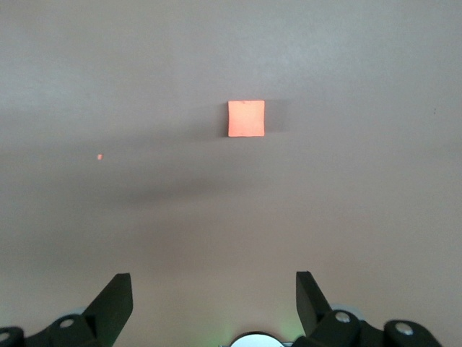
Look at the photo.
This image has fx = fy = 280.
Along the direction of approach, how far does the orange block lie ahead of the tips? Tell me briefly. 339 mm.
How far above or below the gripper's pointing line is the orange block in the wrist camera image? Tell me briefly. Estimate: 129 mm up.
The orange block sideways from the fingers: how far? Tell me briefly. About 38 mm to the right.
